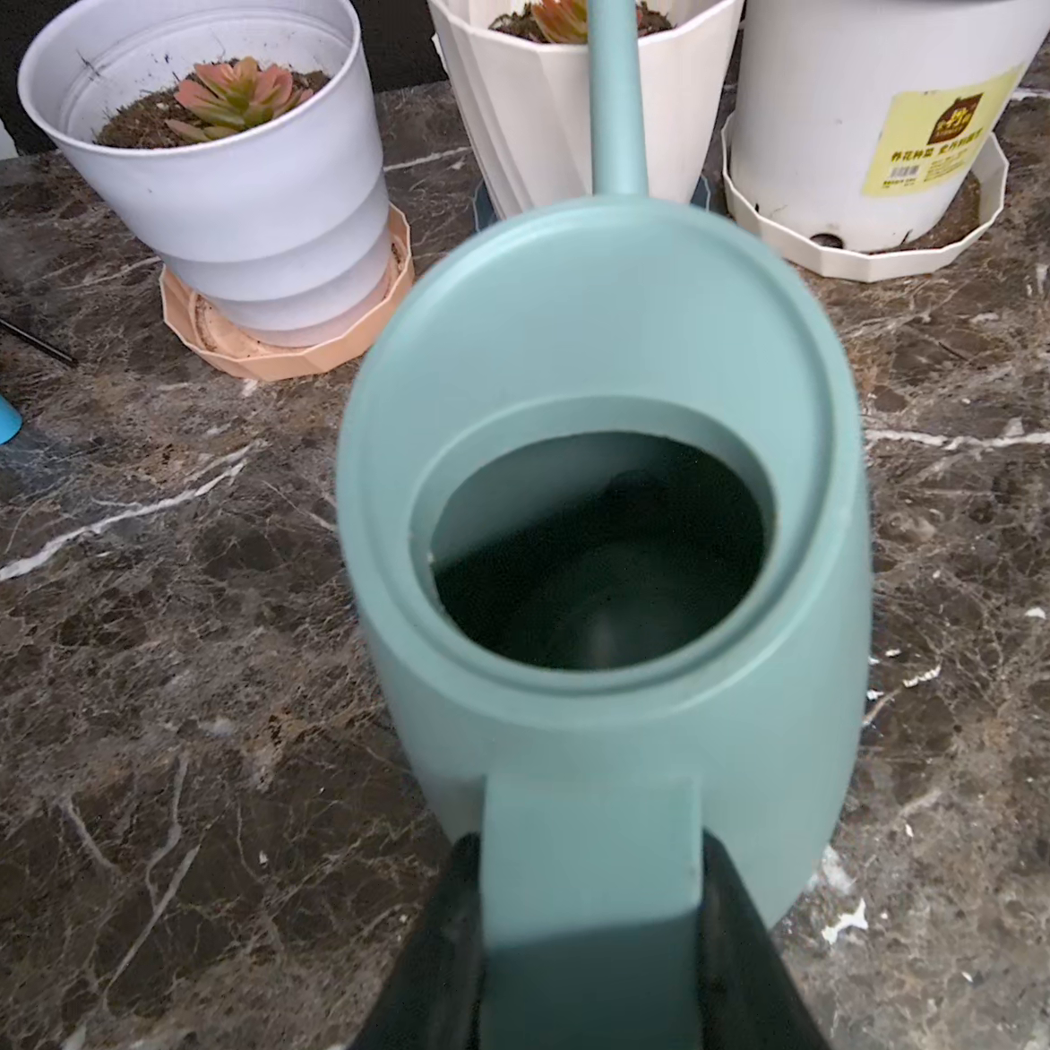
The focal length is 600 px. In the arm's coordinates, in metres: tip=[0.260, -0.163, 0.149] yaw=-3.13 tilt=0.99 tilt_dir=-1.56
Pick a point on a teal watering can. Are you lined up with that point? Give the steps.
Teal watering can: pixel (667, 366)
Where the gripper would land if it went straight down: (596, 862)
Gap right in the picture ≈ 0.012 m
Gap up in the picture ≈ 0.060 m
Picture right, in the arm's axes = (cos(yaw), sin(yaw)) = (cos(-3.13), sin(-3.13)) = (-1.000, -0.012)
Picture up, in the arm's axes = (-sin(yaw), cos(yaw)) = (0.012, -1.000)
Move = gap right × picture right + gap up × picture up = 0.012 × (-1.000, -0.012) + 0.060 × (0.012, -1.000) = (-0.011, -0.060) m
Goal = tip + move = (0.260, -0.163) + (-0.011, -0.060) = (0.249, -0.223) m
Distance to move = √((-0.011)² + (-0.060)²) = 0.061 m
Lined up (within 0.02 m)? 0.061 ≥ 0.02, so no
